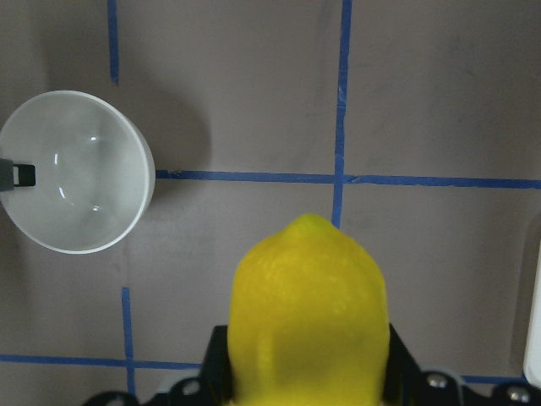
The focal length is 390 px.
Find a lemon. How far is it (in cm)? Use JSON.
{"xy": [308, 330], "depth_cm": 11.6}
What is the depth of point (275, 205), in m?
0.44
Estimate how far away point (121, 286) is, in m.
0.47
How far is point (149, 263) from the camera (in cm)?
46.0
